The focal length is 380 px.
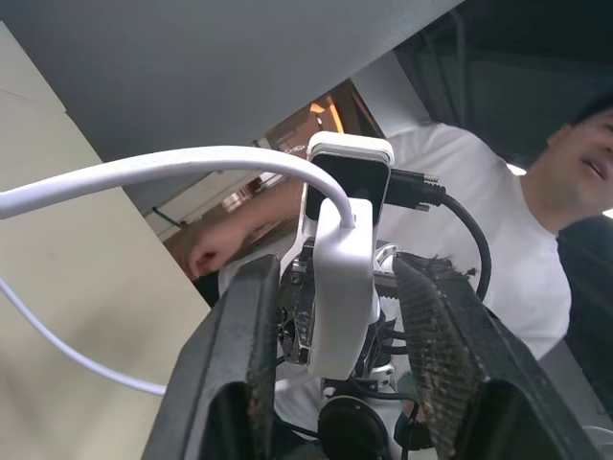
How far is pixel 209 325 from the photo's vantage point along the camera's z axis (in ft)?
0.23

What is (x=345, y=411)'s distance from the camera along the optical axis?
29.4 cm

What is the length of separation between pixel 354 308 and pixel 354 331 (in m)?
0.01

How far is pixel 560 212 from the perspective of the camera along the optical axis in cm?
65.5

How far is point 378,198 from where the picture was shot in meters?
0.18

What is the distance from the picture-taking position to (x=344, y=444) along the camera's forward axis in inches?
11.49

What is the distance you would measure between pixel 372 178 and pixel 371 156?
11mm

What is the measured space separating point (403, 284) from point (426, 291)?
1.4 centimetres

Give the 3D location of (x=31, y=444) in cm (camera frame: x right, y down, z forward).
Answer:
(-14.8, 11.4, 20.0)

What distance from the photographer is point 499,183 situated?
69.1cm

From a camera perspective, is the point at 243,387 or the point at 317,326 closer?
the point at 243,387

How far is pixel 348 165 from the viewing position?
17.9 cm

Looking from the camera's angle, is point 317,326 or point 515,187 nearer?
point 317,326

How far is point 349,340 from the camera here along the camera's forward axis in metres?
0.12

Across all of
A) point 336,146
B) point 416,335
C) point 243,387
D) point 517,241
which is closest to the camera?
point 243,387

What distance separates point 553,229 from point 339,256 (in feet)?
2.41

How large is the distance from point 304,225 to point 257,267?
0.10 meters

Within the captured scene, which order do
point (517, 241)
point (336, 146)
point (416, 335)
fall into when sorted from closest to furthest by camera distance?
point (416, 335), point (336, 146), point (517, 241)

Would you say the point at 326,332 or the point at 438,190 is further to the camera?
the point at 438,190

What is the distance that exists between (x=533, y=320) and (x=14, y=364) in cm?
72.1

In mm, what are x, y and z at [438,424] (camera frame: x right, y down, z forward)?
(26, 37, 73)

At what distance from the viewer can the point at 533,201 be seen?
67.8 cm

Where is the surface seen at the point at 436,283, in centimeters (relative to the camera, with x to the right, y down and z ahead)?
(2.6, 1.0, 7.6)
